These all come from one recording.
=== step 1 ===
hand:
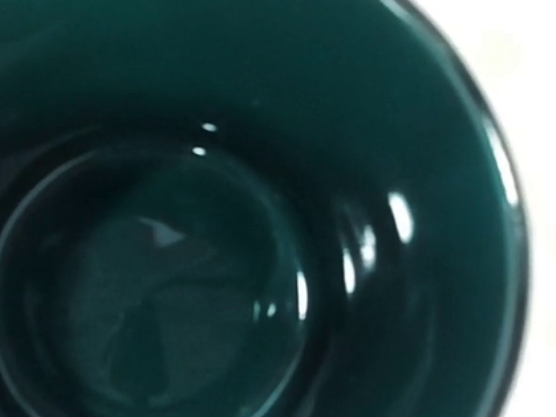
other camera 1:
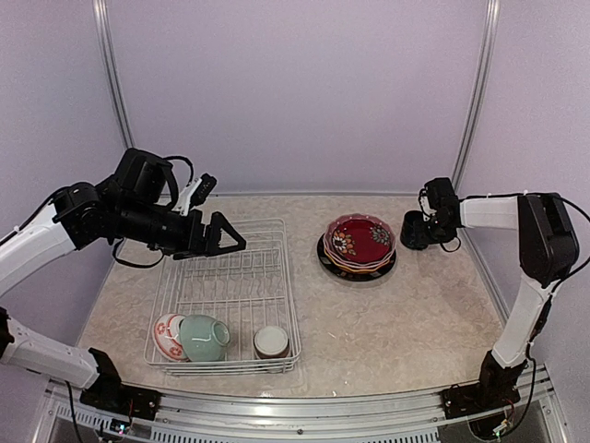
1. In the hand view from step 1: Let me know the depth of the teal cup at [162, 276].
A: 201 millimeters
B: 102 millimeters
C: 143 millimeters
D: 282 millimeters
C: 143 millimeters
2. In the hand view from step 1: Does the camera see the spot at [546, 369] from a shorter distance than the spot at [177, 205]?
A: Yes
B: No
B: No
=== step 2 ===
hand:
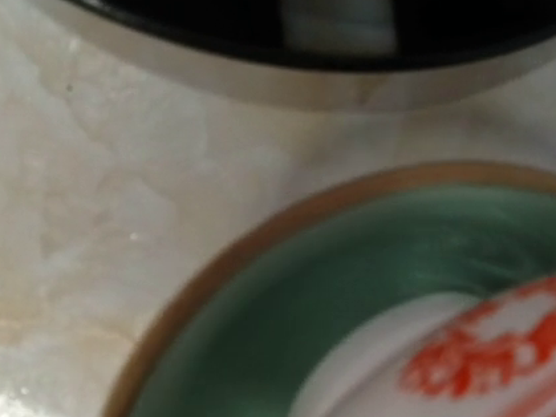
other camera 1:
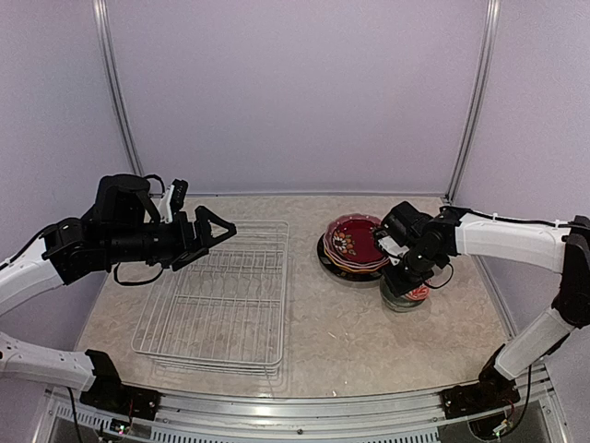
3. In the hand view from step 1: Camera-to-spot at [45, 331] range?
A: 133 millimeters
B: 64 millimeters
A: 133 millimeters
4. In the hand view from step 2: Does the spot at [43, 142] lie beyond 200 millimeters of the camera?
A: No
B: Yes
A: No
